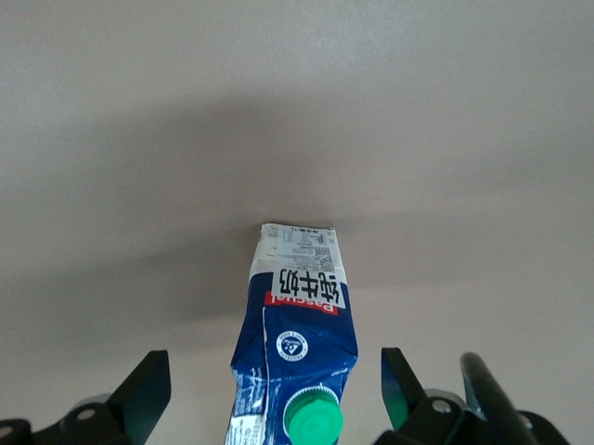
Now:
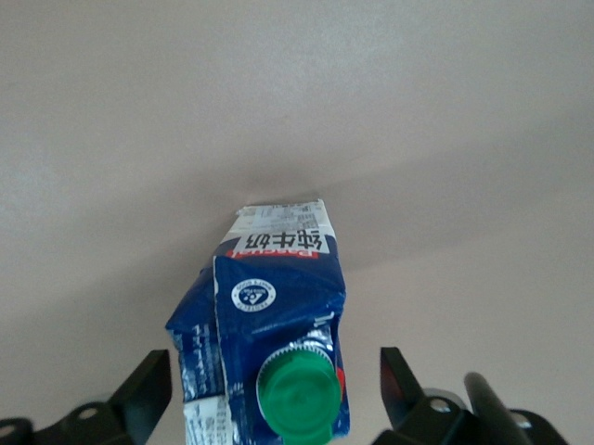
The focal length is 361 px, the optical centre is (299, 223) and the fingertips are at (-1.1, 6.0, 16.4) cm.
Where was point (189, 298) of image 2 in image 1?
[246, 343]
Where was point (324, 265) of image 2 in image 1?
[342, 323]
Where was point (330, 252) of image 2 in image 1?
[346, 306]
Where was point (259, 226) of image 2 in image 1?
[283, 255]
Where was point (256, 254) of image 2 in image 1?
[291, 302]
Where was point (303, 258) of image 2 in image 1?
[326, 313]
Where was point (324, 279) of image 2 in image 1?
[343, 342]
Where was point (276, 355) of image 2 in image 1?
[301, 393]
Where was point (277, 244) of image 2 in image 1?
[305, 291]
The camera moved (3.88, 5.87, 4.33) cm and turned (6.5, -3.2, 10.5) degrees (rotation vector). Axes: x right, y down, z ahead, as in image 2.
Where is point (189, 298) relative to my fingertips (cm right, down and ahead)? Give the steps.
In image 1: (246, 343)
Lens distortion: small
Corrected for the turn = (246, 343) rotated by (-6.5, 3.2, -10.5) degrees = (292, 396)
Shift in x = 292 - 189 = 103 px
Pixels from centre = 292 - 299 = -7 px
Depth = (focal length * move right - pixels from centre * move ahead) / shift = (361 * 3.88 - (-7) * 4.33) / 103 = (1400.68 - (-30.31)) / 103 = 1430.99 / 103 = 13.9 cm
Right of the camera = (x - centre x) * depth / focal length = (189 - 299) * 13.9 / 361 = -4.2 cm
Down from the camera = (y - centre y) * depth / focal length = (298 - 223) * 13.9 / 361 = 2.9 cm
Offset = (right, down, depth) - fingertips = (-4.2, 2.9, 13.9) - (-1.1, 6.0, 16.4) = (-3.1, -3.1, -2.5) cm
Between the fingers? no
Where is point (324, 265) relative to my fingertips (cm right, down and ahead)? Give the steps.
In image 1: (342, 323)
Lens distortion: small
Corrected for the turn = (342, 323) rotated by (-6.5, 3.2, -10.5) degrees = (387, 358)
Shift in y = 358 - 265 = 93 px
Pixels from centre = 358 - 223 = 135 px
Depth = (focal length * move down - pixels from centre * move ahead) / shift = (361 * 5.87 - 135 * 4.33) / 93 = (2119.07 - 584.55) / 93 = 1534.52 / 93 = 16.5 cm
Right of the camera = (x - centre x) * depth / focal length = (324 - 299) * 16.5 / 361 = 1.1 cm
Down from the camera = (y - centre y) * depth / focal length = (265 - 223) * 16.5 / 361 = 1.9 cm
Offset = (right, down, depth) - fingertips = (1.1, 1.9, 16.5) - (-1.1, 6.0, 16.4) = (2.2, -4.1, 0.1) cm
Between the fingers? no
